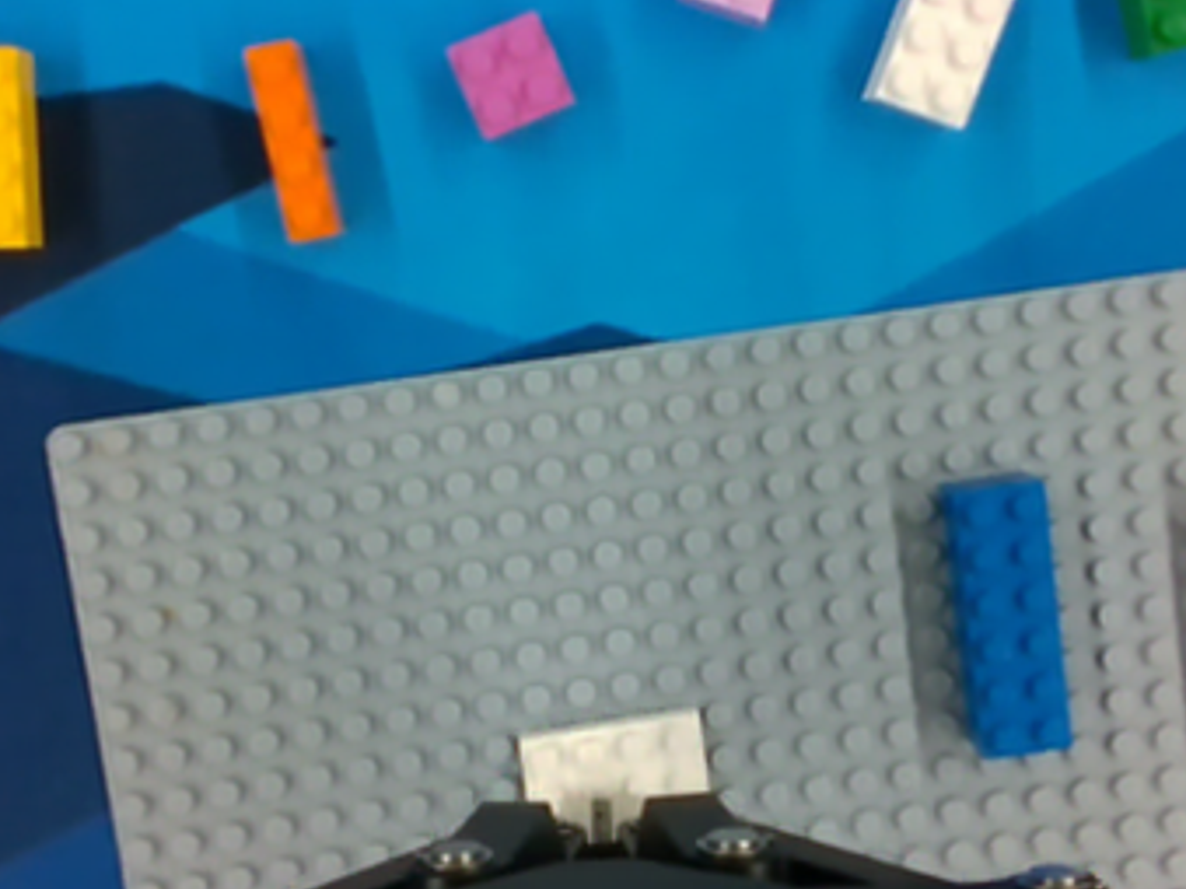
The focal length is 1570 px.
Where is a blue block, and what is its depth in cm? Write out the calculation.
Location: (991, 509)
Edge pixels: (991, 481), (1022, 752)
Size in the image = sqrt((1022 - 991)**2 + (752 - 481)**2) = 273 px
Actual size ~ 4.8 cm
Distance = focal length * actual size / size in the image = 1570 * 4.8 / 273 = 27.6 cm
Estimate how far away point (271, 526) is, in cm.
27.7
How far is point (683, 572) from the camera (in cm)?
28.3
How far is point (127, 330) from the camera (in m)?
0.272
